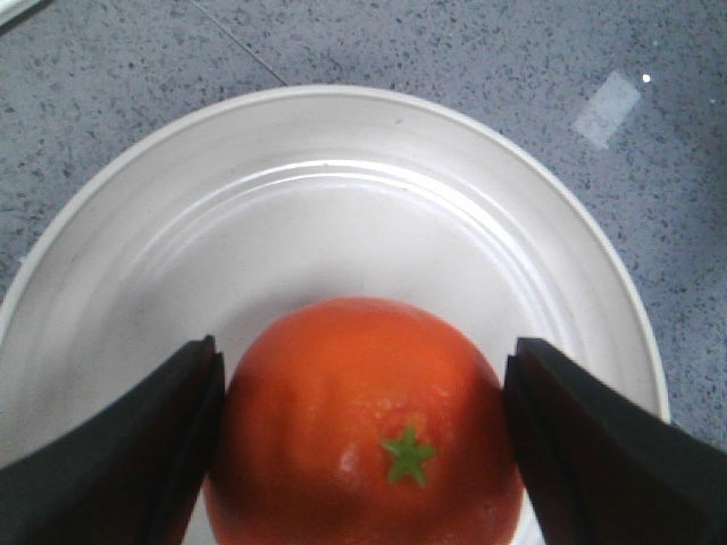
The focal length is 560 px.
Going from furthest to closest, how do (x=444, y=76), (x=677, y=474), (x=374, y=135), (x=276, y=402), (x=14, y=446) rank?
1. (x=444, y=76)
2. (x=374, y=135)
3. (x=14, y=446)
4. (x=276, y=402)
5. (x=677, y=474)

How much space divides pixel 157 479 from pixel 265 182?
4.87 inches

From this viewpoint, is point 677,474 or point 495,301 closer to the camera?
point 677,474

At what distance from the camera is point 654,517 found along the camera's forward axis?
68 millimetres

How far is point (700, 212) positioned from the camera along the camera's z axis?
237 millimetres

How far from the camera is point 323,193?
0.658 feet

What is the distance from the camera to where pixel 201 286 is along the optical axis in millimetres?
184

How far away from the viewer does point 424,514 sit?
0.313ft

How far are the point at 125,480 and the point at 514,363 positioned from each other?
7.4cm

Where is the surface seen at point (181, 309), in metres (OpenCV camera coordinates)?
(-0.059, 0.020, 0.181)

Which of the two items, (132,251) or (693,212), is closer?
(132,251)

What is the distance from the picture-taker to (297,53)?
215mm

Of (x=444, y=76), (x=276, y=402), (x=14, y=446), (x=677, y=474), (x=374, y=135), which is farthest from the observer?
(x=444, y=76)

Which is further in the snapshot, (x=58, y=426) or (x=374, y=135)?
(x=374, y=135)

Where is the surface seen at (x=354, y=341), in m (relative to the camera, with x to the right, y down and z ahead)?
(-0.002, 0.018, 0.110)

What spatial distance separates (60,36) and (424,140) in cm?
13.2

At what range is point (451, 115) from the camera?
192mm

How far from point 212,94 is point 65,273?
0.082 meters

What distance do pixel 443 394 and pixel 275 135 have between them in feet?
0.371

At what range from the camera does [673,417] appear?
0.696 ft

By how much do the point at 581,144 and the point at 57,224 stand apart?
7.68 inches

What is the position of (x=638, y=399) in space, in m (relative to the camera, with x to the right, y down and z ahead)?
(0.092, 0.051, 0.188)

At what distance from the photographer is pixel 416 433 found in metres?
0.099
